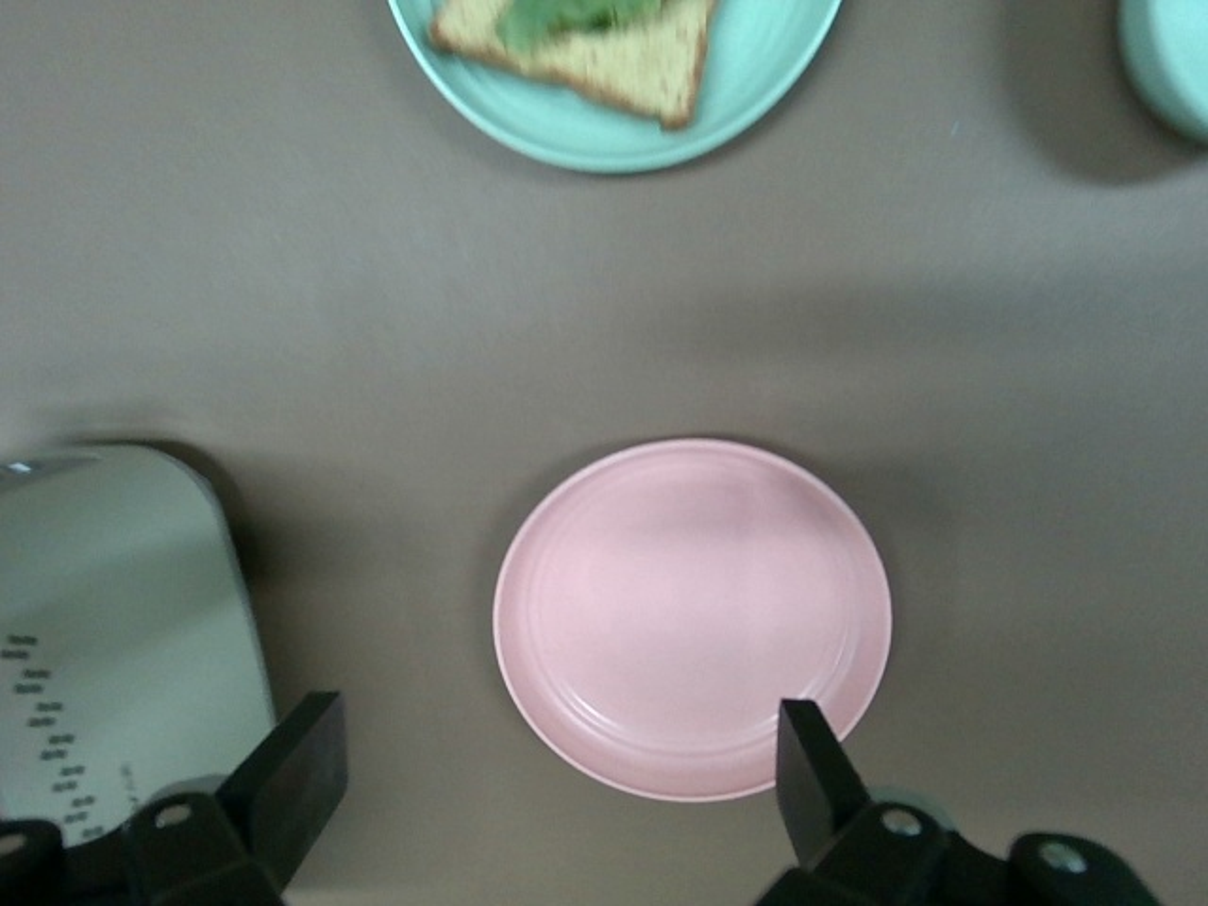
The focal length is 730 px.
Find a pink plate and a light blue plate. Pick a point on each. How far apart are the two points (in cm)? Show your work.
Pink plate: pixel (693, 584), depth ≈ 38.5 cm
Light blue plate: pixel (765, 42), depth ≈ 31.5 cm
Gap in the image plane ≈ 24.8 cm
Depth gap = 38.5 - 31.5 = 7.0 cm
Distance = √(gap in the image plane² + depth gap²) = √(24.8² + 7.0²) = 25.8 cm
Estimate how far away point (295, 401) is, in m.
0.37
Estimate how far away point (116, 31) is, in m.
0.33
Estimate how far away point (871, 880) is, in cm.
9.1
